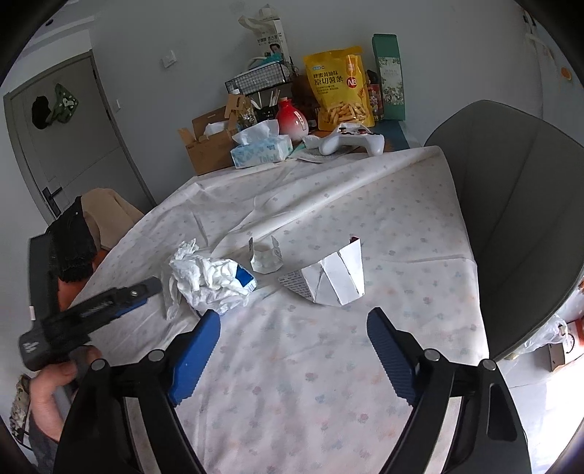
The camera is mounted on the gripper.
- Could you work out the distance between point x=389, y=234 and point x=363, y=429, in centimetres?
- 21.2 cm or so.
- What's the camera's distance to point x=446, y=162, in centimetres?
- That's 34.6 cm.
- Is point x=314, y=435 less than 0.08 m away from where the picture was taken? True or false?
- False.
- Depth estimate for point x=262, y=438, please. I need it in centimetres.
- Roughly 12.7 cm from the viewpoint.
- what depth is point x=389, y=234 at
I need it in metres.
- Approximately 0.254 m.
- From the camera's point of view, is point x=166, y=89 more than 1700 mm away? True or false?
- False.
